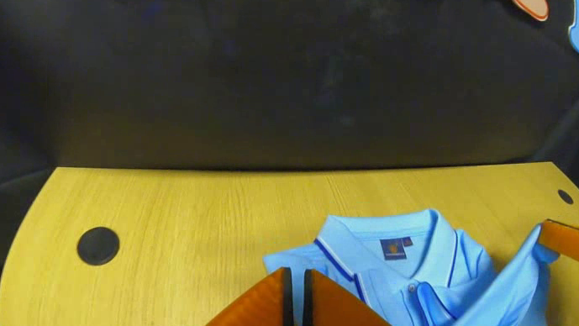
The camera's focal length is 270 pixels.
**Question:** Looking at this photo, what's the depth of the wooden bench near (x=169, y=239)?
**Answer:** 24.5 centimetres

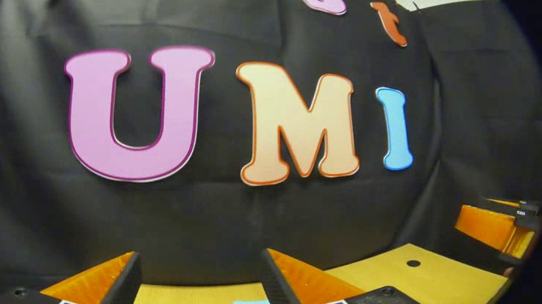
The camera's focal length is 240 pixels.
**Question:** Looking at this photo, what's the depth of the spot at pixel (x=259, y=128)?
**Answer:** 49.9 centimetres

